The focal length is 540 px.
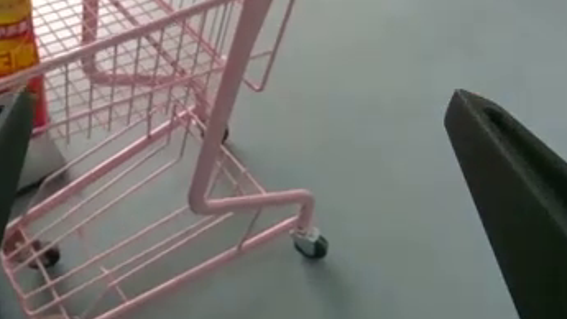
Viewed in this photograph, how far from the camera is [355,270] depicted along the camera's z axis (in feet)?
3.996

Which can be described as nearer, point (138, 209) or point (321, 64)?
point (138, 209)

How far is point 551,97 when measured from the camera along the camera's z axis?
1625mm

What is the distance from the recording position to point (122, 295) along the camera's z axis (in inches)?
42.27

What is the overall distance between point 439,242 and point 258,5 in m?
0.865

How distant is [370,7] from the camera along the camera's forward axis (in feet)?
5.828

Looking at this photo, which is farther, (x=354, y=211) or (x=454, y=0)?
(x=454, y=0)

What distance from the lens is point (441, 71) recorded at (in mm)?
1637

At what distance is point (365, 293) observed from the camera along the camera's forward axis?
1189 millimetres

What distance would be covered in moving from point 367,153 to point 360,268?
319mm

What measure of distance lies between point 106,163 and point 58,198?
0.409 ft

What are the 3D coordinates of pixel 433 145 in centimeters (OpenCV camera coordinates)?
(37.2, -3.6, 146.1)

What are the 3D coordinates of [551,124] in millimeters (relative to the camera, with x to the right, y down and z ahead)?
(695, -96, 1561)

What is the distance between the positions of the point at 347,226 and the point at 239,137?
34.5 centimetres

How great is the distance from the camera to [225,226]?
121.0cm

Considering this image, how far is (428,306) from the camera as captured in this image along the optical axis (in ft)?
3.904

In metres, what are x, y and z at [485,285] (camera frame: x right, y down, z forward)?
(0.414, 0.262, 1.238)

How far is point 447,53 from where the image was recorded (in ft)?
5.532

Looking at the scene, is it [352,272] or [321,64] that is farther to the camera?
[321,64]

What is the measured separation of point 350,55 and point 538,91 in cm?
52.0

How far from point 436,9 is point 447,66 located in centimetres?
27.2
